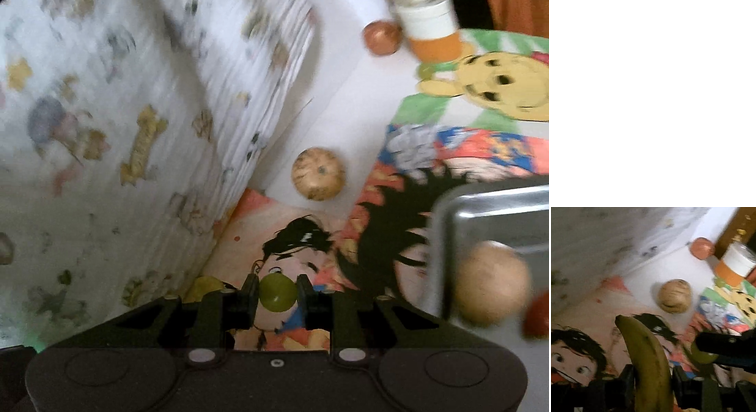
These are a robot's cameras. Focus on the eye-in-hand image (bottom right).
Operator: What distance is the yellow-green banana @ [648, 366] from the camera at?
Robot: Around 12.5 centimetres.
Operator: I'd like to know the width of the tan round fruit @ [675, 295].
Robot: Around 5.4 centimetres.
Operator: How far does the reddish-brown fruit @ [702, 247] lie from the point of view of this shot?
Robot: Around 51.6 centimetres.
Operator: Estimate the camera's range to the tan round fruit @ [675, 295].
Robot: Around 29.4 centimetres.
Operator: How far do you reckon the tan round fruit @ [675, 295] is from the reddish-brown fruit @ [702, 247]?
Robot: Around 29.1 centimetres.
